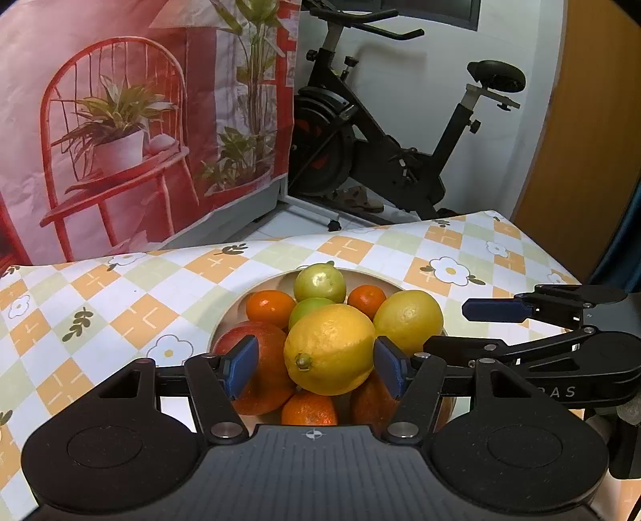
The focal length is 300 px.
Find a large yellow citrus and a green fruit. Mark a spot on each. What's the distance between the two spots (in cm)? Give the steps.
Large yellow citrus: at (328, 351), depth ≈ 15.2 cm
Green fruit: at (321, 281), depth ≈ 25.2 cm
Gap in the image plane ≈ 3.3 cm
Depth gap = 25.2 - 15.2 = 10.0 cm
Distance = sqrt(gap in the image plane^2 + depth gap^2) = sqrt(3.3^2 + 10.0^2) = 10.5 cm
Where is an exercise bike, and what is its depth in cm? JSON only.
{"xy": [325, 154], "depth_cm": 119.6}
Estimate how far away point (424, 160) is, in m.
1.01
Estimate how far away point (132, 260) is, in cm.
32.9
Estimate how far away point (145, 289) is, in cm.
28.8
